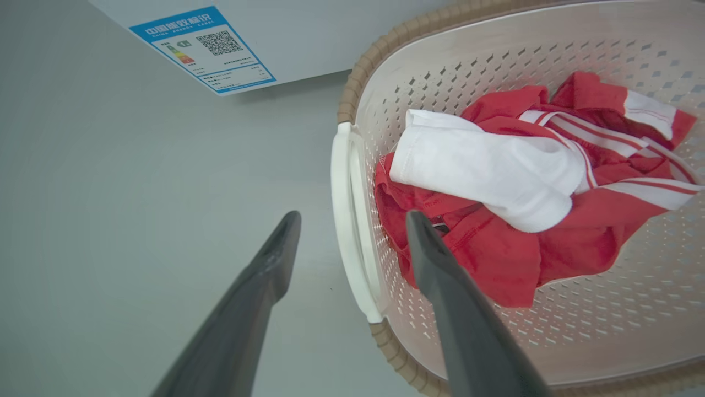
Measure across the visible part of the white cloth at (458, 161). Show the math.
Real size ~ 12.8 cm
Opposite edges: (398, 143), (570, 194)
Size in the image = sqrt((570 - 398)**2 + (194 - 143)**2) = 179 px
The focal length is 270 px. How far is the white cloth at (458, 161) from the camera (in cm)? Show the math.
Depth = focal length * real size / size in the image = 270 * 12.8 / 179 = 19.3 cm
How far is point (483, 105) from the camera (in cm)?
24.2
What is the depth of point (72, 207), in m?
0.34
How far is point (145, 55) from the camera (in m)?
0.35
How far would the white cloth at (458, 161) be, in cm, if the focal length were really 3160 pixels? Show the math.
Depth = focal length * real size / size in the image = 3160 * 12.8 / 179 = 226.0 cm
